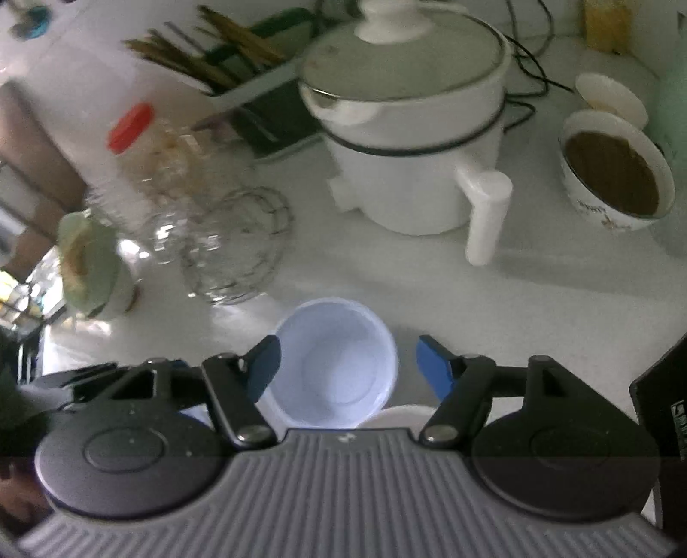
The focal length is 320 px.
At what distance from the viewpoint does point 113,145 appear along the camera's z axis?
0.327 metres

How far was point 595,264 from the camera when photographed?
0.841 feet

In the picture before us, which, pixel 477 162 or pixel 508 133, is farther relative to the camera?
pixel 508 133

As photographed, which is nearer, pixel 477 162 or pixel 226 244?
pixel 477 162

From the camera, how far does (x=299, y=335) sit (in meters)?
0.292

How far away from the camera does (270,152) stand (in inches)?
16.20

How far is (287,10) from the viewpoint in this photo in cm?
29.3

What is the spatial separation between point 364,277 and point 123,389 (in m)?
0.264

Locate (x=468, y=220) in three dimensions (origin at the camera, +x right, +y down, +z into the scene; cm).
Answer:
(12.7, -4.7, 31.1)

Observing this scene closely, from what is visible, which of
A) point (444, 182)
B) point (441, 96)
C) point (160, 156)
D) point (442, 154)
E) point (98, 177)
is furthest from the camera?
point (98, 177)

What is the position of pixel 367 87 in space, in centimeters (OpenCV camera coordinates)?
(1.3, -11.3, 17.8)

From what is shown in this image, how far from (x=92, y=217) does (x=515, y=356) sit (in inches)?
18.52

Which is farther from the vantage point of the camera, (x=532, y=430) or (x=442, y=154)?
(x=442, y=154)

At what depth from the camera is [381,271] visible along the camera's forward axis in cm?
31.5

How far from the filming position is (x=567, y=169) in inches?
9.71

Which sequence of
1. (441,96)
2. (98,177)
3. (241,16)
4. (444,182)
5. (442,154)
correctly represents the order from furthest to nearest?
1. (98,177)
2. (241,16)
3. (444,182)
4. (442,154)
5. (441,96)

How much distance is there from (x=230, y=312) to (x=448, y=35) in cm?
34.2

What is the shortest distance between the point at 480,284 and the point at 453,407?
0.242 m

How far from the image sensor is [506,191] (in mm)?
195

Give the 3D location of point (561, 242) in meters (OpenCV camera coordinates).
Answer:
(0.227, -0.024, 0.277)

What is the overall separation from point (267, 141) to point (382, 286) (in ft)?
0.829

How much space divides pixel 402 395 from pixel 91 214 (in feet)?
1.276

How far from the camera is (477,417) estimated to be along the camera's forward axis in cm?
6.4
